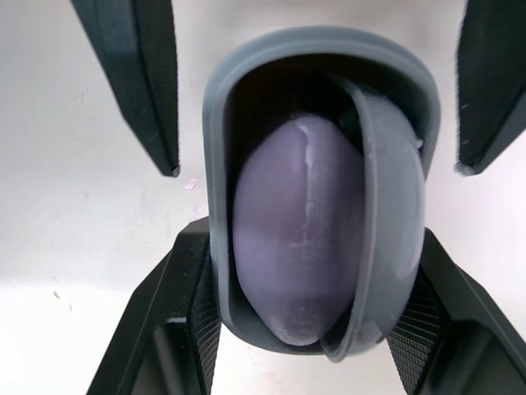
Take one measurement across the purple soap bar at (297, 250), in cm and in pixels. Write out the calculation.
Actual span ≈ 4.5 cm
Endpoints: (294, 345), (302, 115)
Span in pixels = √((302 - 294)² + (345 - 115)²) = 230 px
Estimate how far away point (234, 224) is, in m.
0.062
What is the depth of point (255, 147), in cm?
5.9
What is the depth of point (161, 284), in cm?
6.1
